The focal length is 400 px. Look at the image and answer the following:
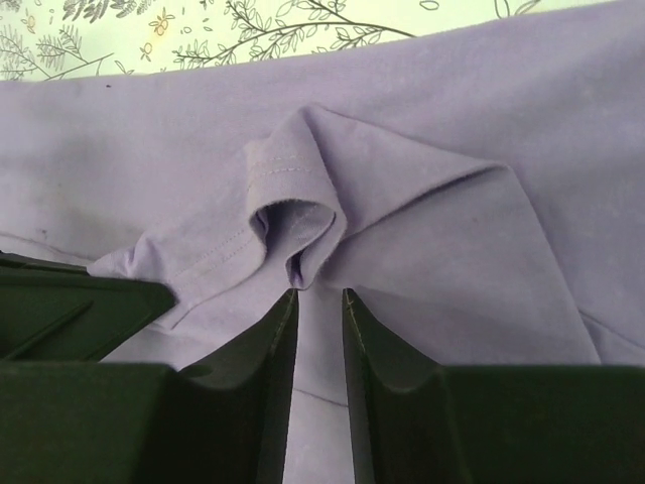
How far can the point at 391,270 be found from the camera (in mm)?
146

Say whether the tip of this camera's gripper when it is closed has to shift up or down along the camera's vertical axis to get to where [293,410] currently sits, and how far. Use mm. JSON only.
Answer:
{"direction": "down", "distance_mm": 52}

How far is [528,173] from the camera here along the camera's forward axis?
4.80 inches

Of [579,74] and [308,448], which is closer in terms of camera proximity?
[579,74]

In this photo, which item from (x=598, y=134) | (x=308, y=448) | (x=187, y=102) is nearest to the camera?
(x=598, y=134)

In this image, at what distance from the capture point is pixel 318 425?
16.6 centimetres

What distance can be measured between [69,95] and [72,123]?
0.67 inches

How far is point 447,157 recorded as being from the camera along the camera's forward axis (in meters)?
0.13

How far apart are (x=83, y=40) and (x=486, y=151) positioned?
0.25 metres

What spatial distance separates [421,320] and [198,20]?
0.17m

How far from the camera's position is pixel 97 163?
23.0 centimetres

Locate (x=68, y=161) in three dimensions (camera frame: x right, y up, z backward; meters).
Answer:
(-0.159, 0.053, -0.245)

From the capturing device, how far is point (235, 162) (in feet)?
0.60

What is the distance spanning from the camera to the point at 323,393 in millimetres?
163

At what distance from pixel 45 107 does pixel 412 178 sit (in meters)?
0.25

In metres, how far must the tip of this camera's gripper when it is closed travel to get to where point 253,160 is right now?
0.06

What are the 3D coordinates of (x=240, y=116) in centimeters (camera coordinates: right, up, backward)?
(-3.7, 5.8, -17.6)

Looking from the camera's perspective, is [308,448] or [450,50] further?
[308,448]

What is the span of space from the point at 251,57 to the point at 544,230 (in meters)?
0.14

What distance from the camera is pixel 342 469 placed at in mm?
163

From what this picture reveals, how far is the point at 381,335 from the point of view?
97mm

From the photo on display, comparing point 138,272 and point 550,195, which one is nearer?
point 550,195

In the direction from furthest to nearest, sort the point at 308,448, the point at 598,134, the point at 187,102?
the point at 187,102 → the point at 308,448 → the point at 598,134

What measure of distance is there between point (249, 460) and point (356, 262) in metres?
0.10

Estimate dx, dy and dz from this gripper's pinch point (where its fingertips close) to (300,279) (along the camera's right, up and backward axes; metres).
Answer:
(-0.007, 0.006, -0.009)

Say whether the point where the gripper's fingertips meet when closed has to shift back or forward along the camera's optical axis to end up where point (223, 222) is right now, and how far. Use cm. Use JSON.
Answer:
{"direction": "forward", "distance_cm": 3.0}

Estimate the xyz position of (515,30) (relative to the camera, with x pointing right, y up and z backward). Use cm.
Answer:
(6.1, 6.8, -12.4)
